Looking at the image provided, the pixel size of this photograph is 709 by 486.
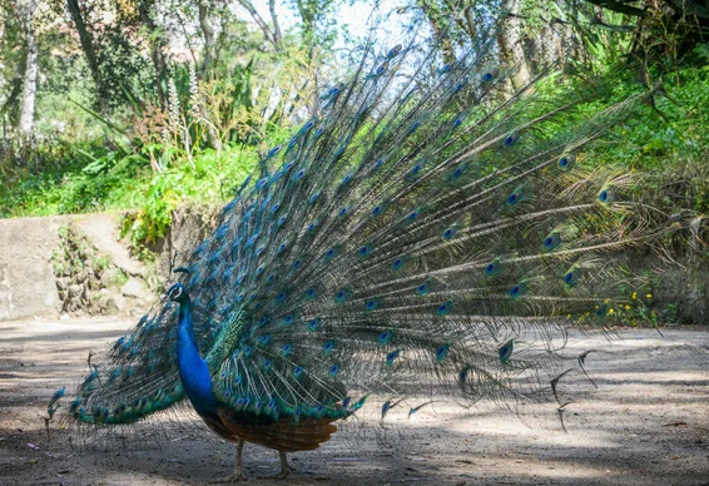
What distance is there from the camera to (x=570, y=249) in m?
5.04

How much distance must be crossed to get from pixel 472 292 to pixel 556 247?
504 mm

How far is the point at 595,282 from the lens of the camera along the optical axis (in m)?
4.98

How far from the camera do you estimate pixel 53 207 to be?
19697 mm

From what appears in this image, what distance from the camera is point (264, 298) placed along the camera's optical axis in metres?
4.97

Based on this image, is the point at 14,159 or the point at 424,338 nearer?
the point at 424,338

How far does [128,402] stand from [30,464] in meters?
0.91

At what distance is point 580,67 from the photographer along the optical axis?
5.15 meters

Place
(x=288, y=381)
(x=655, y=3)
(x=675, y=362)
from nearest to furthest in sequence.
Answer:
(x=288, y=381)
(x=675, y=362)
(x=655, y=3)

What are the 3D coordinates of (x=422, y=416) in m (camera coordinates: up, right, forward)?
(-1.30, 0.51, 7.15)

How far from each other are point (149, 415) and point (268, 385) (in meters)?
0.86

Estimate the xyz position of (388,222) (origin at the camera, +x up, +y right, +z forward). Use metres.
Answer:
(0.11, 0.19, 5.26)

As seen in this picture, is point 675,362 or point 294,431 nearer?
point 294,431

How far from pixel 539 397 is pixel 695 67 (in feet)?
36.3

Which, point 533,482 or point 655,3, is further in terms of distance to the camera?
point 655,3

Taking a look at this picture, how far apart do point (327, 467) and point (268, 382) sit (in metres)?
1.09

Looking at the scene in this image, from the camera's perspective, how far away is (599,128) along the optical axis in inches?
197

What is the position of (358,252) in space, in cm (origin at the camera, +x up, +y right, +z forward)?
(-5, 2, 514)

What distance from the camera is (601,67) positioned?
557 inches

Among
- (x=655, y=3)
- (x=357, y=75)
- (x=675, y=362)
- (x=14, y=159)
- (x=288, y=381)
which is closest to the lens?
(x=288, y=381)

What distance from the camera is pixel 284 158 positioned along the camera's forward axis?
5.78m

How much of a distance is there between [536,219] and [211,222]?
11.1m

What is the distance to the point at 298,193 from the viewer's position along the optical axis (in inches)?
212
